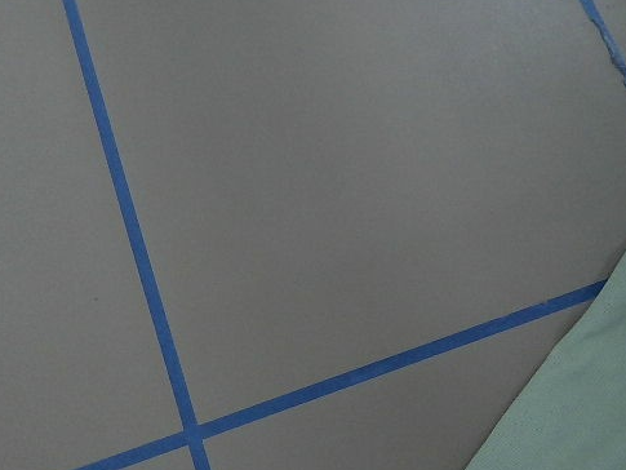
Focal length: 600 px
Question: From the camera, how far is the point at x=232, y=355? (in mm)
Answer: 423mm

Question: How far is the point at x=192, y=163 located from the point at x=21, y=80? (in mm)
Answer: 153mm

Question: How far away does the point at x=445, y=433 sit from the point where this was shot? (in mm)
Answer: 412mm

